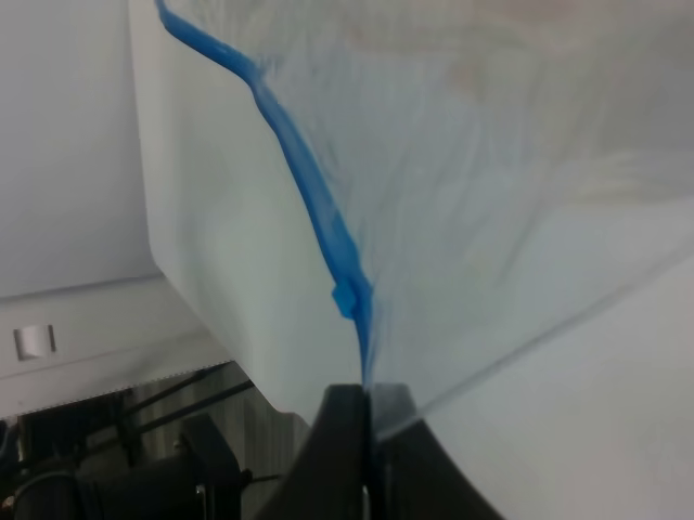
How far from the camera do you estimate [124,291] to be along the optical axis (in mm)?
1320

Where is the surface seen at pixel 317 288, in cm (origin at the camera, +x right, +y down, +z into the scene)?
(-2.3, 1.9, 45.8)

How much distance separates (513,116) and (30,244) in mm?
729

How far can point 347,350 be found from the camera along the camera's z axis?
0.437 meters

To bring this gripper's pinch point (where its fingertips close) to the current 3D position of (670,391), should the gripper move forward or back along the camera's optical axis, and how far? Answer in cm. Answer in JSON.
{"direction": "forward", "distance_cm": 11.6}

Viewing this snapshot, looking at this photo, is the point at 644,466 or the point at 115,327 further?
the point at 115,327

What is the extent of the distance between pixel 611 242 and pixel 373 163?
154 millimetres

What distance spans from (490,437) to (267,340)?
27.2 cm

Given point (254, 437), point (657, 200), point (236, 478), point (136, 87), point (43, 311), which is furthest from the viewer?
point (254, 437)

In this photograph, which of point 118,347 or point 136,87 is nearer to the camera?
point 136,87

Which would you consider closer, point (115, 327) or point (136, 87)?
point (136, 87)

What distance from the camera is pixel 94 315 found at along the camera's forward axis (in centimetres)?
132.6

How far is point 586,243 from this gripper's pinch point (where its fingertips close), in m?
0.169

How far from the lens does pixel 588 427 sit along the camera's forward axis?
0.271 metres

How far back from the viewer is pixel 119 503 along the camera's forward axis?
559mm

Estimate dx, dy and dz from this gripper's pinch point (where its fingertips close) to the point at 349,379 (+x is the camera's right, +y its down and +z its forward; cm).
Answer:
(-0.2, 5.0, 32.2)

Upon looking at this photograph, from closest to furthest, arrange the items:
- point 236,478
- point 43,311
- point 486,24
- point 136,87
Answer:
point 486,24 → point 236,478 → point 136,87 → point 43,311

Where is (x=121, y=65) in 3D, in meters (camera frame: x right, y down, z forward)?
(-0.267, -0.230, 0.783)

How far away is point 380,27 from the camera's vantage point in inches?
14.08

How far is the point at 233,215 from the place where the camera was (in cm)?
57.2

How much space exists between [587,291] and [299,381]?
29.7 centimetres

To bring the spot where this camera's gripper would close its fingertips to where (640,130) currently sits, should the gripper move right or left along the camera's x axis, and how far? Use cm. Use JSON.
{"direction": "right", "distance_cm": 9.9}

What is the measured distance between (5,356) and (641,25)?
1353mm

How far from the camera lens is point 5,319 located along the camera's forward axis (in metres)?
1.270

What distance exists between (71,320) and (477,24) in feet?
3.970

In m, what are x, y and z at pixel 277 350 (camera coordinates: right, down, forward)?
(-0.060, 0.074, 0.542)

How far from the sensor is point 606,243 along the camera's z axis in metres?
0.251
